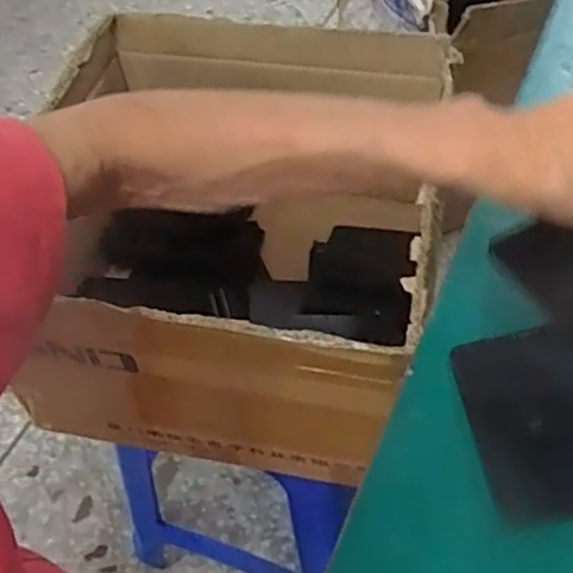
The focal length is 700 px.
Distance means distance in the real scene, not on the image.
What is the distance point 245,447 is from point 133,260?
0.907 feet

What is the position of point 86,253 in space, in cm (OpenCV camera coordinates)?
(-23.2, -3.8, 82.2)

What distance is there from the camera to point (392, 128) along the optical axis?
323mm

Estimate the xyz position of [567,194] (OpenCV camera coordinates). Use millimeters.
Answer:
(120, -39, 296)

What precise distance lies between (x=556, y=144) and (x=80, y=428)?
54.3 cm

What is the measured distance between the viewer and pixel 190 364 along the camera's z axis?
0.549 meters

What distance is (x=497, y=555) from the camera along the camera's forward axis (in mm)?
332

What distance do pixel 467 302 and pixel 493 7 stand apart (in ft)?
2.714

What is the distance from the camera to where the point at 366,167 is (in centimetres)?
33.6

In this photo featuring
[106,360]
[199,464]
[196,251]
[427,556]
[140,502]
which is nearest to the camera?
[427,556]

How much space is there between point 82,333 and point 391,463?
28.4 centimetres

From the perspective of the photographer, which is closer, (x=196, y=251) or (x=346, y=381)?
(x=346, y=381)

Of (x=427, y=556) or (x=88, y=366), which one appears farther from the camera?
(x=88, y=366)

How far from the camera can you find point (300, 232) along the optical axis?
2.850 ft

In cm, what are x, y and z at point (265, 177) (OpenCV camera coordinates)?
(-1.1, -5.5, 35.6)

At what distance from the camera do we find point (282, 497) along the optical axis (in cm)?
113.6

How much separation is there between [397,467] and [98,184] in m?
0.212

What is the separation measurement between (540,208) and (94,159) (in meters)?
0.210

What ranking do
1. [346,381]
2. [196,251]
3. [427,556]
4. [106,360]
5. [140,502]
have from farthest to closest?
[140,502]
[196,251]
[106,360]
[346,381]
[427,556]

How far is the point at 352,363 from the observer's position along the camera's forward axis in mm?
496

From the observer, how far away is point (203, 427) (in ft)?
2.103

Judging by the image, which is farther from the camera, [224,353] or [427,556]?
[224,353]

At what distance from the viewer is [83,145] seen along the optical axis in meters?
0.338
